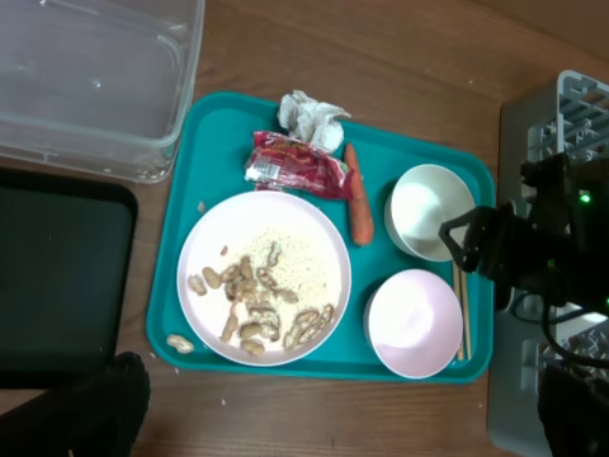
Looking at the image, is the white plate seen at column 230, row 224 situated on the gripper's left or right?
left
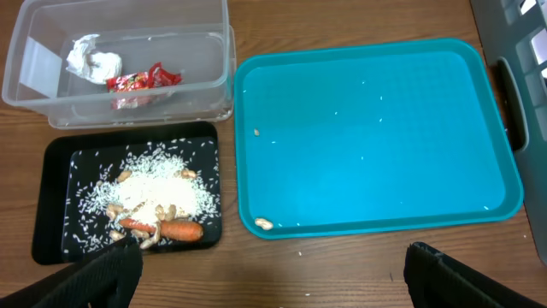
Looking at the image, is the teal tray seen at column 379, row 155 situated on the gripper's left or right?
right
